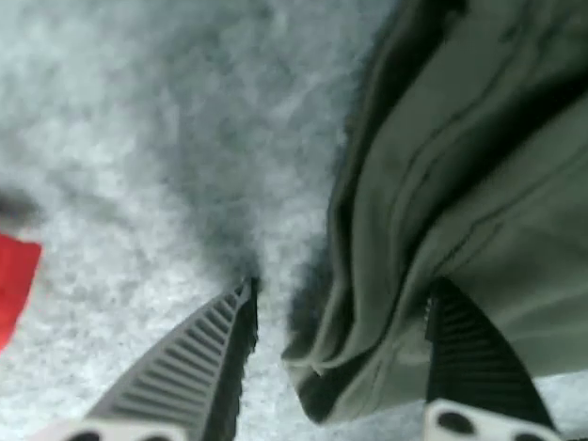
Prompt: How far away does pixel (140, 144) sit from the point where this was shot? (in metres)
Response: Roughly 0.082 m.

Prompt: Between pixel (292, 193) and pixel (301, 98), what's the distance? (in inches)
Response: Roughly 0.9 in.

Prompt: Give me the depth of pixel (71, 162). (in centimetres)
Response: Roughly 8.2 cm.

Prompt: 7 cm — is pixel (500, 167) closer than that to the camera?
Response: No.

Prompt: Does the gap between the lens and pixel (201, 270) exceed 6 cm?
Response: Yes.

